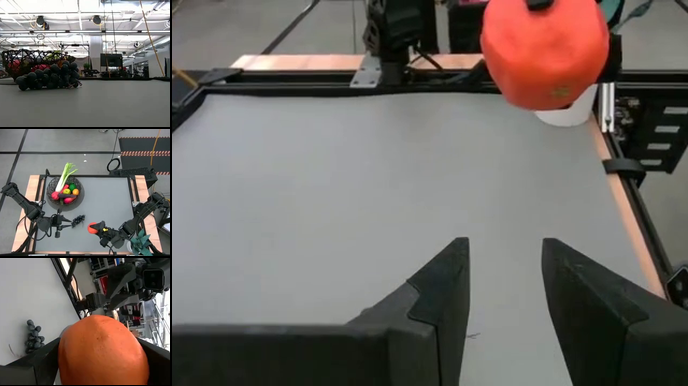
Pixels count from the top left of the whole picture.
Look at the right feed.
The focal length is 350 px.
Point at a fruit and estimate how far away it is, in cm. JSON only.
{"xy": [543, 49], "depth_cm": 17.1}
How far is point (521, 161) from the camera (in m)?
0.522
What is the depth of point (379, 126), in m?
0.582
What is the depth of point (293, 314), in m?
0.356
